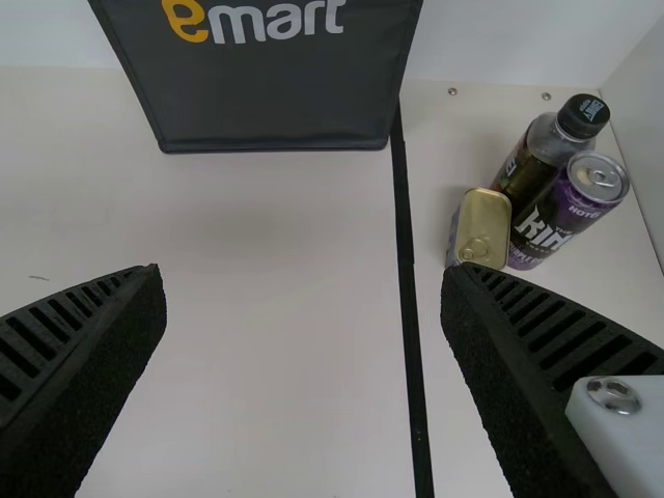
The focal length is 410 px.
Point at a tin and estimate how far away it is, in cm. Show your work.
Pixel: (481, 230)
Endpoints: (451, 226), (510, 231)
Apparent span = √((510 − 451)² + (231 − 226)²) = 59 px
Physical span ≈ 6.3 cm
Distance from the camera = focal length × physical span ÷ apparent span = 410 × 6.3 ÷ 59 = 43.8 cm
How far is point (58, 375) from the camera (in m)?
0.071
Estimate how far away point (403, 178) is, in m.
0.523
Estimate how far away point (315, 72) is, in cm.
40.3
